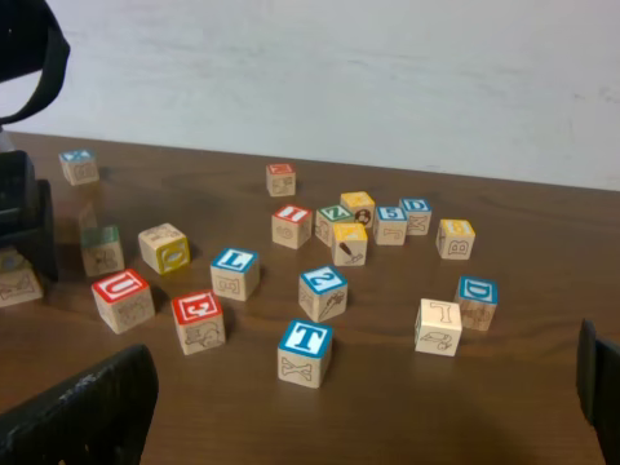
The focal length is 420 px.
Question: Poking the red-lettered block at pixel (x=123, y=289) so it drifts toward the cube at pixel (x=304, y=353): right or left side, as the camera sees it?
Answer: Left

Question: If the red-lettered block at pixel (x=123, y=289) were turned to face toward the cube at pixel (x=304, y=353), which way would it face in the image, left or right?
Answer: Right

